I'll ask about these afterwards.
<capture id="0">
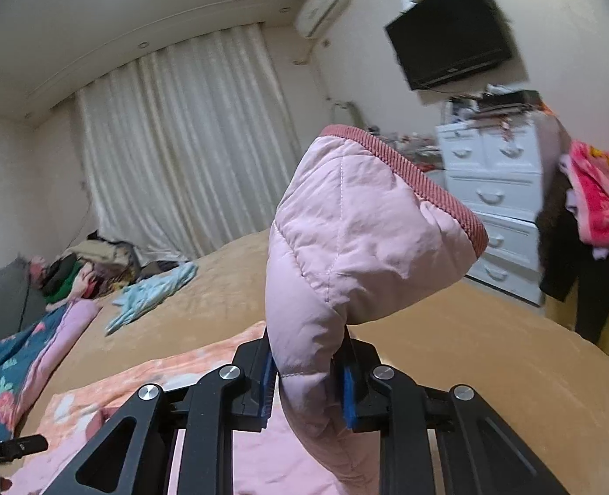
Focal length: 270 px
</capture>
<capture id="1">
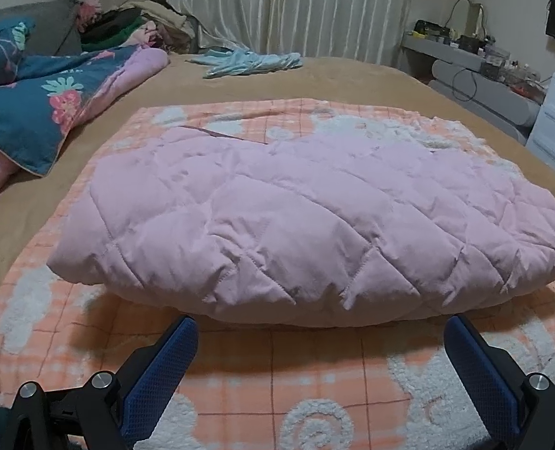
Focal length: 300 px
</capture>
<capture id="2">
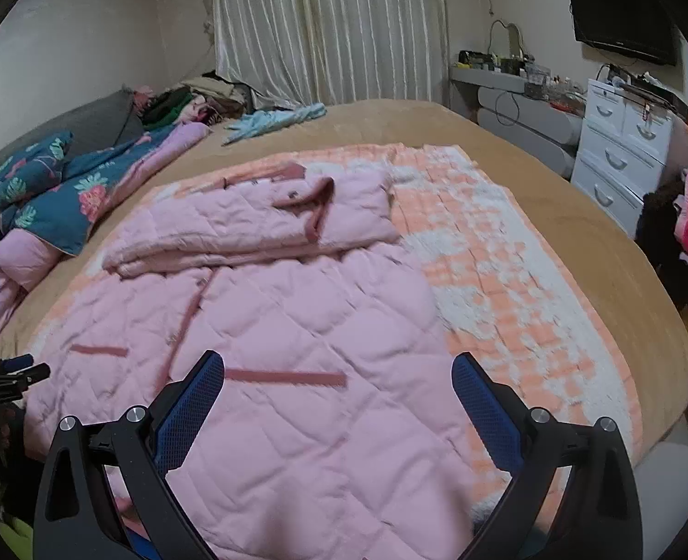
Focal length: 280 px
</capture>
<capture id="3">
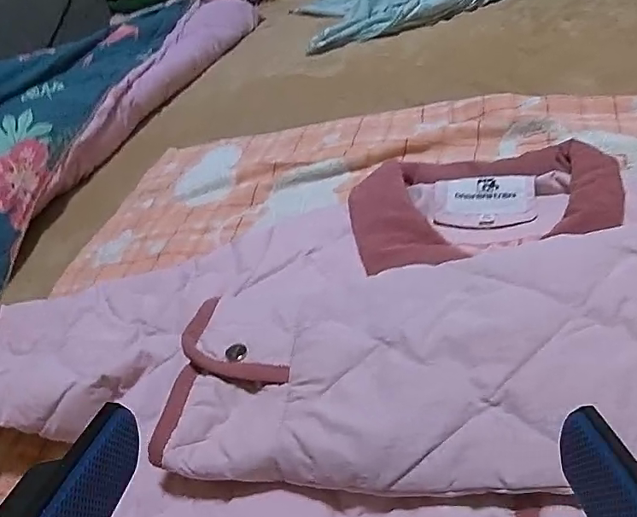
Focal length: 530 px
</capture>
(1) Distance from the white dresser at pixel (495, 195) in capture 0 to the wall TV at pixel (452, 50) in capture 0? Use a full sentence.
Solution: Between the wall TV at pixel (452, 50) in capture 0 and the white dresser at pixel (495, 195) in capture 0, the distance is 0.8 metres.
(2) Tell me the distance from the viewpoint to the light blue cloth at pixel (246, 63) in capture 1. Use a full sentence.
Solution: Along the camera's viewing axis, the light blue cloth at pixel (246, 63) in capture 1 is 1.2 metres out.
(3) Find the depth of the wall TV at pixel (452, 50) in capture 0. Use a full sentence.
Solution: The camera is separated from the wall TV at pixel (452, 50) in capture 0 by 0.9 metres.
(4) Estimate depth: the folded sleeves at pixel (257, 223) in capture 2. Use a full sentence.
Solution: The camera is separated from the folded sleeves at pixel (257, 223) in capture 2 by 0.4 metres.
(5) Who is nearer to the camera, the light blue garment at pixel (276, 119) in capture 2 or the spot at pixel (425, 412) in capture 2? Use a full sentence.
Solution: Looking at the light blue garment at pixel (276, 119) in capture 2 and the spot at pixel (425, 412) in capture 2, the camera sits closer to the spot at pixel (425, 412) in capture 2.
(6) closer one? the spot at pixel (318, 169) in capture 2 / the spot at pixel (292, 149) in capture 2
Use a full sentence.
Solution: Of the spot at pixel (318, 169) in capture 2 and the spot at pixel (292, 149) in capture 2, nearest the camera position is the spot at pixel (318, 169) in capture 2.
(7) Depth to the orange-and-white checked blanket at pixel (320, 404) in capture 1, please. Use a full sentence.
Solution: The orange-and-white checked blanket at pixel (320, 404) in capture 1 lies at roughly 0.2 metres from the camera.
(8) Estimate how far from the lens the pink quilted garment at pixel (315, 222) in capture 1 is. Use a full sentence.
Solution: In camera coordinates, the pink quilted garment at pixel (315, 222) in capture 1 has a depth of 0.2 metres.
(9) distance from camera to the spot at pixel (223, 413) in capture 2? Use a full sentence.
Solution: The spot at pixel (223, 413) in capture 2 sits 0.2 metres from the camera.
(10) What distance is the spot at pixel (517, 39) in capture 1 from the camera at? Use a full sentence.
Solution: By my estimate, the spot at pixel (517, 39) in capture 1 is 1.4 metres from the camera.
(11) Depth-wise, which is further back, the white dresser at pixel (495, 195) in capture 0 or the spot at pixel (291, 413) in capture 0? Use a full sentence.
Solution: Of the white dresser at pixel (495, 195) in capture 0 and the spot at pixel (291, 413) in capture 0, the more distant from the viewpoint is the white dresser at pixel (495, 195) in capture 0.
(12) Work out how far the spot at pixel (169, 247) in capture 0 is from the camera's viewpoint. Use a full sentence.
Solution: The image puts the spot at pixel (169, 247) in capture 0 at a depth of 2.5 metres.
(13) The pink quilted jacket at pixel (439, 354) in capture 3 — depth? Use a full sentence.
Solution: Seen from the camera, the pink quilted jacket at pixel (439, 354) in capture 3 lies at a depth of 0.3 metres.
